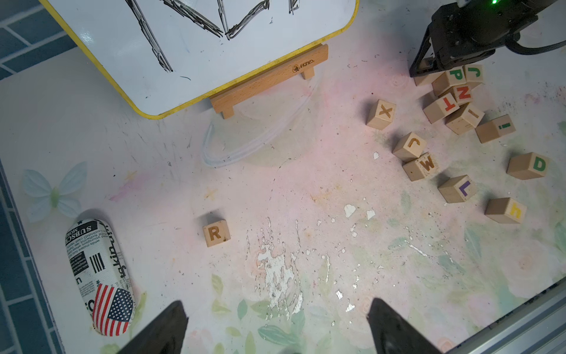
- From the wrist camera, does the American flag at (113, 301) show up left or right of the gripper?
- Left
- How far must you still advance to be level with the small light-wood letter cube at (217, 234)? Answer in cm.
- 17 centimetres
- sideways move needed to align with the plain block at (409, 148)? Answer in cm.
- 21 centimetres right
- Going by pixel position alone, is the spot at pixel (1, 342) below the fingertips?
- Yes
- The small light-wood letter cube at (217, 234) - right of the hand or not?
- No
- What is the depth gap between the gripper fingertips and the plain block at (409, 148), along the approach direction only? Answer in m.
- 0.24 metres
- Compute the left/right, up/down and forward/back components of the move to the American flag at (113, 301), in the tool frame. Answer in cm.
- 23 centimetres left, 16 centimetres down and 12 centimetres forward
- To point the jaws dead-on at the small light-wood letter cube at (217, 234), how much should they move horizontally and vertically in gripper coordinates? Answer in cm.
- 9 centimetres left and 10 centimetres down
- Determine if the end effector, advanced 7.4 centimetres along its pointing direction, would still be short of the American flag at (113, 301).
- Yes
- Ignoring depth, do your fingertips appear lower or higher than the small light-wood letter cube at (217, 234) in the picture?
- Lower
